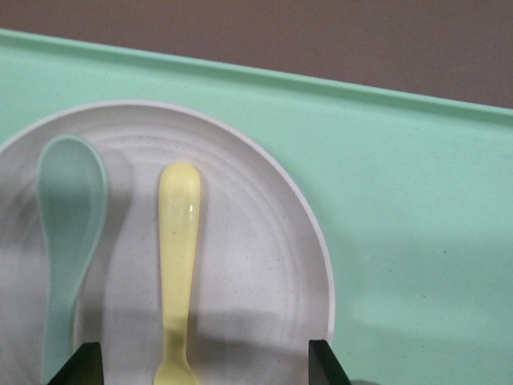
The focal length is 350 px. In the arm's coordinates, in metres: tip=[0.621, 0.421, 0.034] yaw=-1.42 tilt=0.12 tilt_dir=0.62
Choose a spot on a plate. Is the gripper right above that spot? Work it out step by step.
Plate: at (272, 271)
Going straight down, the gripper lands at: (212, 327)
Error right in the image ≈ 0.034 m
Error up in the image ≈ 0.030 m
Image right, in the arm's axes = (cos(yaw), sin(yaw)) = (cos(-1.42), sin(-1.42)) = (0.150, -0.989)
Image up, in the arm's axes = (-sin(yaw), cos(yaw)) = (0.989, 0.150)
Move = error right · image right + error up · image up = 0.034 · (0.150, -0.989) + 0.030 · (0.989, 0.150) = (0.035, -0.029) m
Goal = tip + move = (0.621, 0.421) + (0.035, -0.029) = (0.656, 0.392) m
Distance to move = √(0.035² + (-0.029)²) = 0.045 m
Lined up (within 0.02 m)? 0.045 ≥ 0.02, so no
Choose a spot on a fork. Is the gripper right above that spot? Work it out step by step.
Fork: at (177, 300)
Going straight down, the gripper lands at: (212, 327)
Error right in the image ≈ -0.017 m
Error up in the image ≈ 0.017 m
Image right, in the arm's axes = (cos(yaw), sin(yaw)) = (cos(-1.42), sin(-1.42)) = (0.150, -0.989)
Image up, in the arm's axes = (-sin(yaw), cos(yaw)) = (0.989, 0.150)
Move = error right · image right + error up · image up = -0.017 · (0.150, -0.989) + 0.017 · (0.989, 0.150) = (0.014, 0.019) m
Goal = tip + move = (0.621, 0.421) + (0.014, 0.019) = (0.635, 0.440) m
Distance to move = √(0.014² + 0.019²) = 0.024 m
Lined up (within 0.02 m)? 0.024 ≥ 0.02, so no
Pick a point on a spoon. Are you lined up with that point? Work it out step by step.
Spoon: at (68, 235)
Going straight down, the gripper lands at: (212, 327)
Error right in the image ≈ -0.069 m
Error up in the image ≈ 0.052 m
Image right, in the arm's axes = (cos(yaw), sin(yaw)) = (cos(-1.42), sin(-1.42)) = (0.150, -0.989)
Image up, in the arm's axes = (-sin(yaw), cos(yaw)) = (0.989, 0.150)
Move = error right · image right + error up · image up = -0.069 · (0.150, -0.989) + 0.052 · (0.989, 0.150) = (0.041, 0.076) m
Goal = tip + move = (0.621, 0.421) + (0.041, 0.076) = (0.662, 0.497) m
Distance to move = √(0.041² + 0.076²) = 0.086 m
Lined up (within 0.02 m)? 0.086 ≥ 0.02, so no
